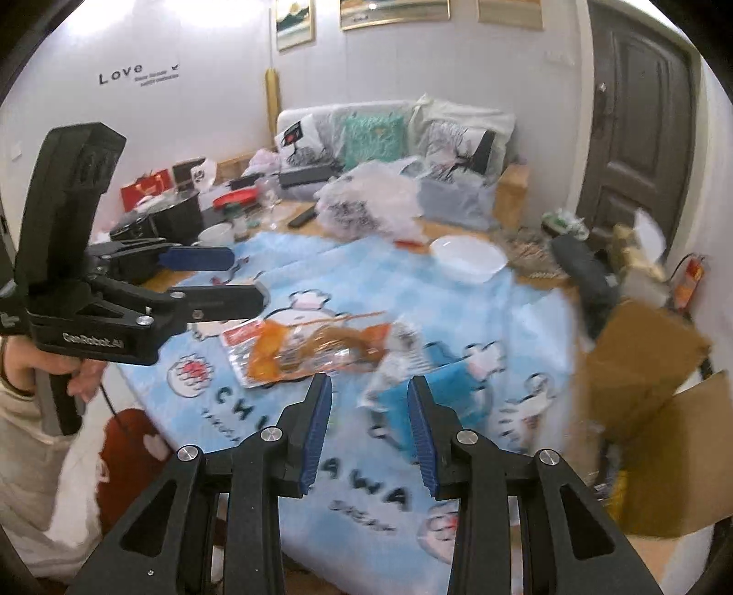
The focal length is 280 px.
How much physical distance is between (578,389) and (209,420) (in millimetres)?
374

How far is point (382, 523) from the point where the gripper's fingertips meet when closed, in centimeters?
16.5

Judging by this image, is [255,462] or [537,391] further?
[537,391]

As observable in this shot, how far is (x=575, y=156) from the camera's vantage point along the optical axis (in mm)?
1115

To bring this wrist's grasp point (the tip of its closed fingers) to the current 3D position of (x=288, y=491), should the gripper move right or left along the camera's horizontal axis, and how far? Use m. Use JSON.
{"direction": "left", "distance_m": 0.022}

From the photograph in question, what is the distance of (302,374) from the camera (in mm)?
323

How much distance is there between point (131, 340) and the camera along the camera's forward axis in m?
0.091

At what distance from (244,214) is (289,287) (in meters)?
0.298

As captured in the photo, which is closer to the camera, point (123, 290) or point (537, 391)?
point (123, 290)

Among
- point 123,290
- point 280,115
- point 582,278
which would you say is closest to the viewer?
point 123,290

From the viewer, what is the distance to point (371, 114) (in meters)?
1.472

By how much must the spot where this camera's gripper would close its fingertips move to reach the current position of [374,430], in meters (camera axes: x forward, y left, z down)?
(0.146, -0.008, 0.086)

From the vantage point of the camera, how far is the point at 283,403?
30.0 cm

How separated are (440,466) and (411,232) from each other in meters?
0.523

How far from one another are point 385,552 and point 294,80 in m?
2.635

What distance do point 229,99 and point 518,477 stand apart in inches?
97.29

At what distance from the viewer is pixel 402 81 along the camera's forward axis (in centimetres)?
134.6

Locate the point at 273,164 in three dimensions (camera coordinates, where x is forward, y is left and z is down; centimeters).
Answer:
(175.5, 66.2, -106.6)

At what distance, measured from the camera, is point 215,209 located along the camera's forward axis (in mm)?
794

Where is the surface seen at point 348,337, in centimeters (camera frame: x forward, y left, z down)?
(35.0, 2.1, 3.1)

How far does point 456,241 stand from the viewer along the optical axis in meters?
0.528

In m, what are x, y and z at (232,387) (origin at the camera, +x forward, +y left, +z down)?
(0.315, 0.167, 0.094)

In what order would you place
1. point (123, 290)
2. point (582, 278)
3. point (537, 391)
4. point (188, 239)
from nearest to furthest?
point (123, 290) < point (537, 391) < point (582, 278) < point (188, 239)

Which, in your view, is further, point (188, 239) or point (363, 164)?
point (188, 239)

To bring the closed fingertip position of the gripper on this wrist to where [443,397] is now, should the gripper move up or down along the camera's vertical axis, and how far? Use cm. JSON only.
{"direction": "down", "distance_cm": 3.9}

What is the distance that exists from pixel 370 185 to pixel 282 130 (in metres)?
1.918

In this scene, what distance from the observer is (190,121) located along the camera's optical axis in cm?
134.1
